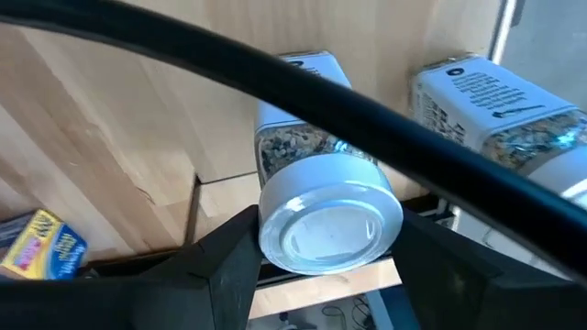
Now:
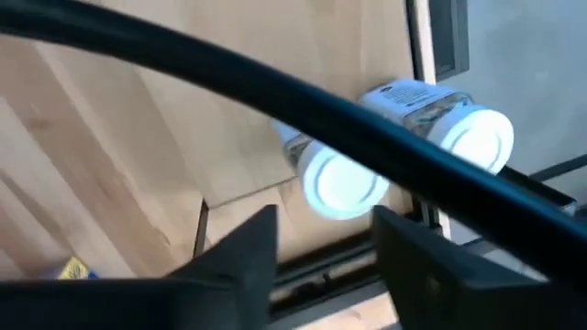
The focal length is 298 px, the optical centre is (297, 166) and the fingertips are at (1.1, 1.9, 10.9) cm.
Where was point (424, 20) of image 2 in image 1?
out of view
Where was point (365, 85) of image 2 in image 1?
[425, 58]
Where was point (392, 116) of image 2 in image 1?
[466, 128]
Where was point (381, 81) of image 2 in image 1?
[447, 54]
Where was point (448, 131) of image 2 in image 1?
[576, 183]
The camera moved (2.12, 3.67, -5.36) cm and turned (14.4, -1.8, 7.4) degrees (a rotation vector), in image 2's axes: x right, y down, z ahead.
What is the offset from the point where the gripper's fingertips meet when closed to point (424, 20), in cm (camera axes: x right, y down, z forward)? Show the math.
Match in image 1: out of view, so can't triangulate
Depth by eye ≈ 25.5 cm
Right of the camera = (x - centre x) × depth / focal length = (424 - 297) × 25.5 / 298 = 10.9 cm
Down from the camera = (y - centre y) × depth / focal length = (20 - 166) × 25.5 / 298 = -12.5 cm
Offset = (right, down, depth) - fingertips = (10.9, -12.5, 25.5) - (1.1, 1.9, 10.9) = (9.8, -14.4, 14.6) cm
Between the fingers? no
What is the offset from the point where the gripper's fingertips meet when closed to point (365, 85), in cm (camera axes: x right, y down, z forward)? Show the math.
Match in image 1: (425, 58)
Lens distortion: small
Corrected for the turn = (425, 58) rotated by (-14.4, 1.8, -7.4) degrees = (418, 121)
Parallax in x = 418 - 365 = 53 px
Pixels from centre = 418 - 297 = 121 px
Depth = (focal length × move right - pixels from centre × move ahead) / parallax = (298 × 2.12 - 121 × (-5.36)) / 53 = (631.76 - (-648.56)) / 53 = 1280.32 / 53 = 24.2 cm
Right of the camera = (x - centre x) × depth / focal length = (365 - 297) × 24.2 / 298 = 5.5 cm
Down from the camera = (y - centre y) × depth / focal length = (85 - 166) × 24.2 / 298 = -6.6 cm
Offset = (right, down, depth) - fingertips = (5.5, -6.6, 24.2) - (1.1, 1.9, 10.9) = (4.4, -8.5, 13.3) cm
Between the fingers? no
